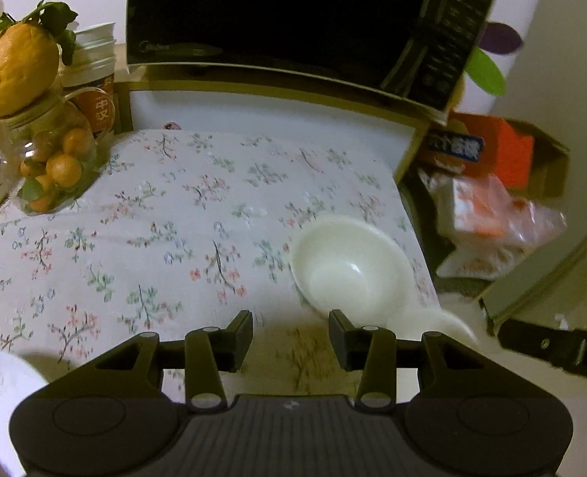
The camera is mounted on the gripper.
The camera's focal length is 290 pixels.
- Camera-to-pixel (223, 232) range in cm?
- approximately 27.9 cm
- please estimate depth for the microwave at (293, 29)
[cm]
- approximately 26.0 cm
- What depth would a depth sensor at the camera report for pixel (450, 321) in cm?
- approximately 22.0 cm
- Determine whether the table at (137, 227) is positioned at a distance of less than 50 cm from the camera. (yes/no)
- yes
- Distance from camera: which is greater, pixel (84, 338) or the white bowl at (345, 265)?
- the white bowl at (345, 265)
